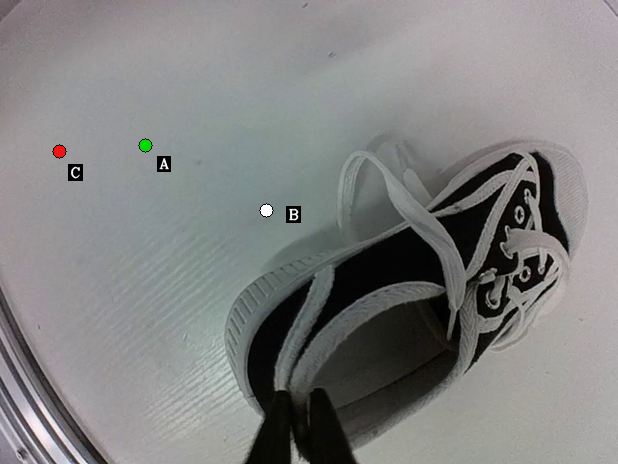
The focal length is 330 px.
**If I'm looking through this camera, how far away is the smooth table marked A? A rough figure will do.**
21 centimetres

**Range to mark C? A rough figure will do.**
21 centimetres

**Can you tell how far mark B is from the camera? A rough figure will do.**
21 centimetres

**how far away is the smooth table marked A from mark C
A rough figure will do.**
8 centimetres

